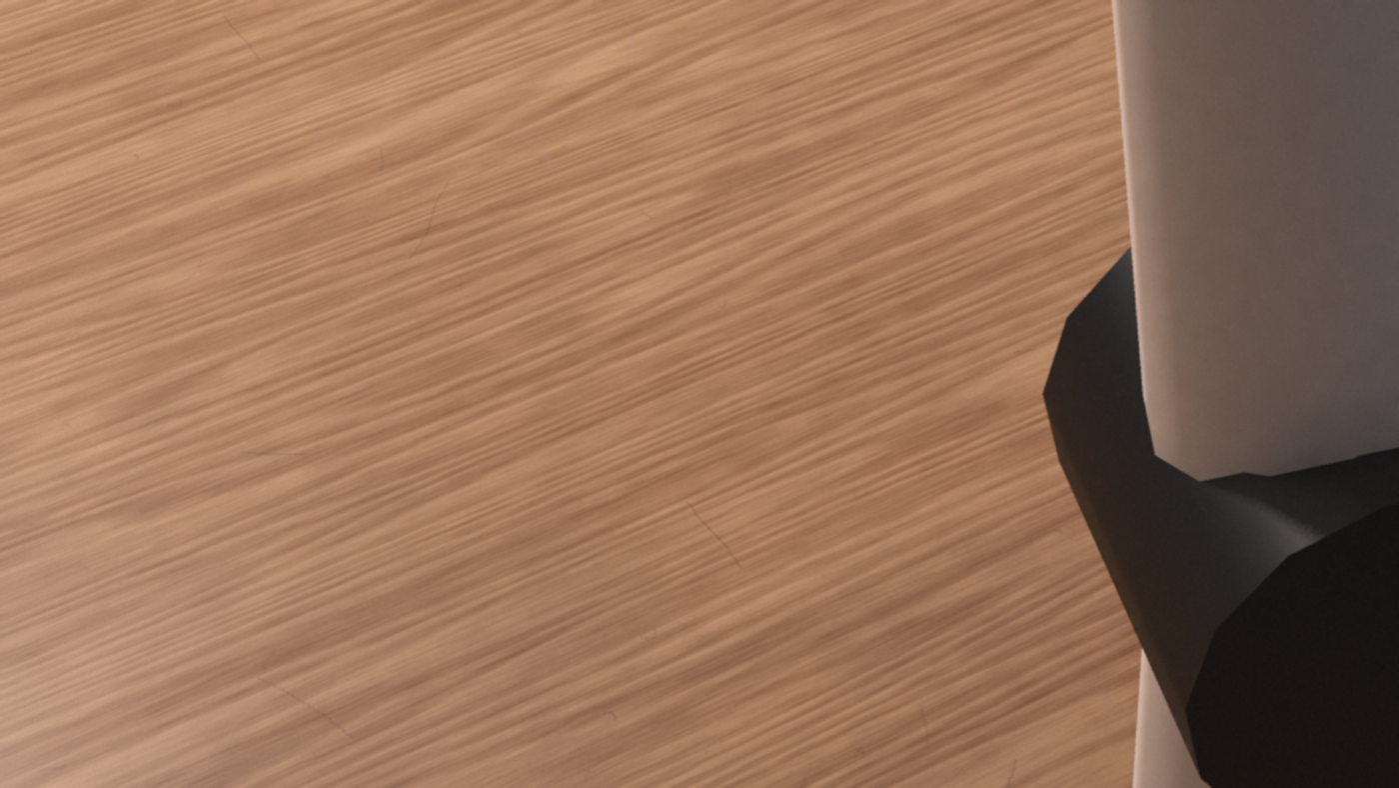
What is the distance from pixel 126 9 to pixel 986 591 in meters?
0.367

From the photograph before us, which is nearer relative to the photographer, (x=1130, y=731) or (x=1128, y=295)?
(x=1128, y=295)

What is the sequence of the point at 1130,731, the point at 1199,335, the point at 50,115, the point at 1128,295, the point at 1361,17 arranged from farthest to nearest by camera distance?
the point at 50,115
the point at 1130,731
the point at 1128,295
the point at 1199,335
the point at 1361,17

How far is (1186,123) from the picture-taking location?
0.438m

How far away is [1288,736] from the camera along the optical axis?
0.484 m

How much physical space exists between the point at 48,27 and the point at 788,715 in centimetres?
37.5

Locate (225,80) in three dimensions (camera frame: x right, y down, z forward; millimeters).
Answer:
(-141, -93, 945)

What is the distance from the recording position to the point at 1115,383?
0.508 meters

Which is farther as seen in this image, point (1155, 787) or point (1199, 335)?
point (1155, 787)

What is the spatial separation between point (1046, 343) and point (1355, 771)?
1.144 feet

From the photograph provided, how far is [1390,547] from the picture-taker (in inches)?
18.22

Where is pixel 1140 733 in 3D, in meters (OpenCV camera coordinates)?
(0.075, 0.058, 0.543)

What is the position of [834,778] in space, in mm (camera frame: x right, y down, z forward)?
(30, 86, 714)

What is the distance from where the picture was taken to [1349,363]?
45.5 centimetres

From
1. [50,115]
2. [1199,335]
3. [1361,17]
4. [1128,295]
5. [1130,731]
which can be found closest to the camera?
[1361,17]

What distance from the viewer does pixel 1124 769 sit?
71.3 centimetres

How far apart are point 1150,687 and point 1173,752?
0.037 feet

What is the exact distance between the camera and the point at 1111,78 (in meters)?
0.928

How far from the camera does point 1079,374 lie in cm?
51.9

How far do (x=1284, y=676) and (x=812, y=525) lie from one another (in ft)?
1.021

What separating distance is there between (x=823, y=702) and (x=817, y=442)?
0.093 meters

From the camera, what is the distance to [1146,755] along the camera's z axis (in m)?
0.536
